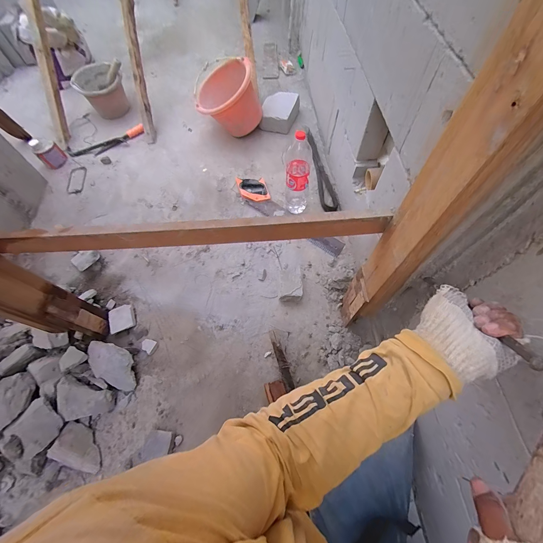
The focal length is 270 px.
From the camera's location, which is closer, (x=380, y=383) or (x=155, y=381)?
(x=380, y=383)

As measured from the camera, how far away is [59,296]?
0.688 m

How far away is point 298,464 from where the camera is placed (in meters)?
0.286

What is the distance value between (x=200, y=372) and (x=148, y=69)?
63.67 inches

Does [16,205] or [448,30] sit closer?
[448,30]

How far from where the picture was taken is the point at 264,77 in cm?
142.8

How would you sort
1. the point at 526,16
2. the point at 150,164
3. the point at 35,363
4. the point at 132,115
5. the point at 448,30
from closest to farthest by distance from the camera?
the point at 526,16
the point at 448,30
the point at 35,363
the point at 150,164
the point at 132,115

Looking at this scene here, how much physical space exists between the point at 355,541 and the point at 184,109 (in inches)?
63.53

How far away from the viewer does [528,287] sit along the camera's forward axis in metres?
0.333

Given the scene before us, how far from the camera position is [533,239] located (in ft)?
1.047

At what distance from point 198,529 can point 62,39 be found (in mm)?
1853

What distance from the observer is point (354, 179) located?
0.901 m

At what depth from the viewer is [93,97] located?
4.024 feet

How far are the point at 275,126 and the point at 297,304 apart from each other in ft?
2.768

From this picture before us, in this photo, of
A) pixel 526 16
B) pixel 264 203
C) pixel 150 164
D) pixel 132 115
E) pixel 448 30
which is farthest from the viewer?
pixel 132 115

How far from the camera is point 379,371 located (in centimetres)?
30.1

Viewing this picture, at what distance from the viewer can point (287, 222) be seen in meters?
0.514

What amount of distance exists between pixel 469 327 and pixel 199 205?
3.346 feet

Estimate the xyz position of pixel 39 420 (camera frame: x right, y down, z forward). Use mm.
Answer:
(-595, 383, 690)

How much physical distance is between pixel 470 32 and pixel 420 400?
50.0cm

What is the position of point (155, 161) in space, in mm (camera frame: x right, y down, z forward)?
(-517, -489, 1200)

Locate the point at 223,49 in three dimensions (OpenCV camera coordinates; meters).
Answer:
(-0.275, -1.260, 1.524)
